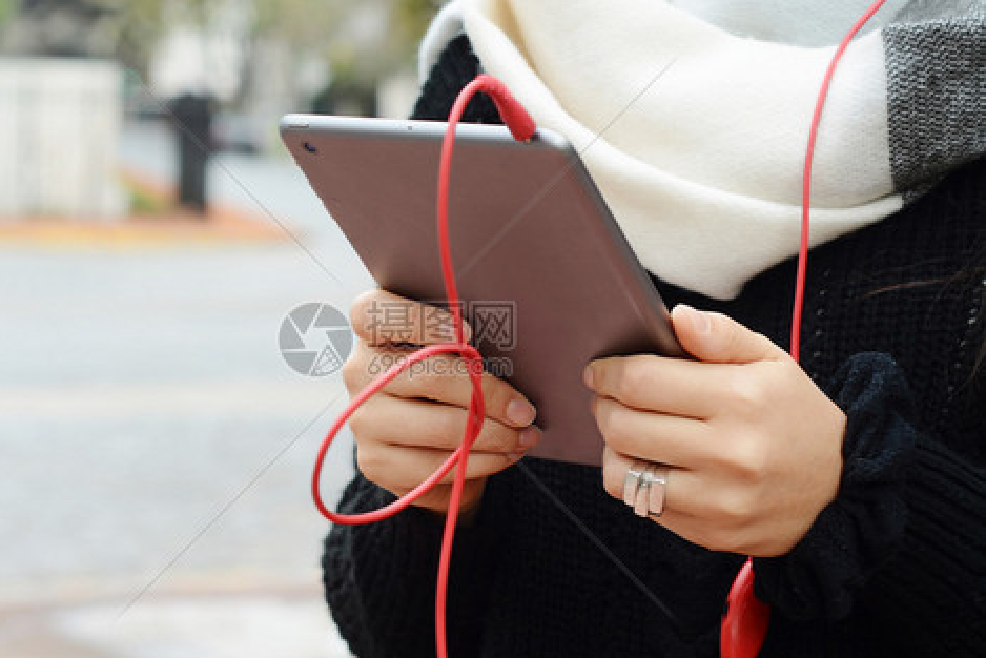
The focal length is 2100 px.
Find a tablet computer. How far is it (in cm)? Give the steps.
Position in the image: (499, 251)
Edge pixels: (289, 116), (680, 352)
Size in pixels = √((680 - 289)² + (352 - 116)²) = 457 px
True size ≈ 16.5 cm
Distance from the camera = focal length · true size / size in pixels = 2100 · 16.5 / 457 = 75.8 cm
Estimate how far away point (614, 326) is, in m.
0.75
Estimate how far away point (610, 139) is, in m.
0.88
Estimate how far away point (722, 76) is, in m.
0.87
